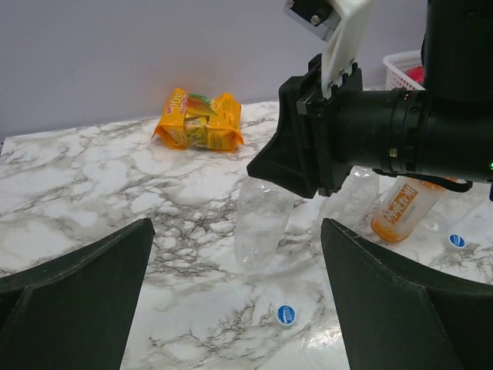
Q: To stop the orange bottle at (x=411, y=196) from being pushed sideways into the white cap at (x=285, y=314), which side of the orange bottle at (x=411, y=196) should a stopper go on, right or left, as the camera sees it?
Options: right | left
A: left
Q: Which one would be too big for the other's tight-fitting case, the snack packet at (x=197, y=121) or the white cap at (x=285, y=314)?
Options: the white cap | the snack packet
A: the snack packet
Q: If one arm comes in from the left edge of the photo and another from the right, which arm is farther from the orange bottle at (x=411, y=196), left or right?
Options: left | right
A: left
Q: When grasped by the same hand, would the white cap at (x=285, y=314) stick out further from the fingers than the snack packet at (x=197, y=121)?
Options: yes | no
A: no
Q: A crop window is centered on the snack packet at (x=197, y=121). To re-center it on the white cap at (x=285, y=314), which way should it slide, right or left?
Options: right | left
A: right
